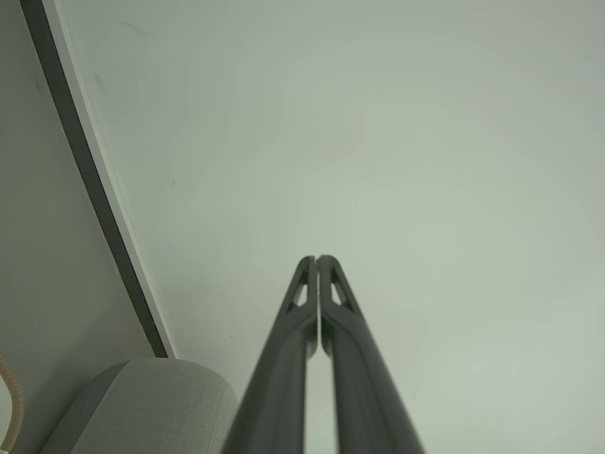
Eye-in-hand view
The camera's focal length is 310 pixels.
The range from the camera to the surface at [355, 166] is 631 millimeters.
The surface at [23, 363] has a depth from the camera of 521 millimeters.
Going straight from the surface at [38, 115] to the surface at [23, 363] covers 447 millimeters.
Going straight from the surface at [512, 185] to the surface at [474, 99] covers 205 millimeters.
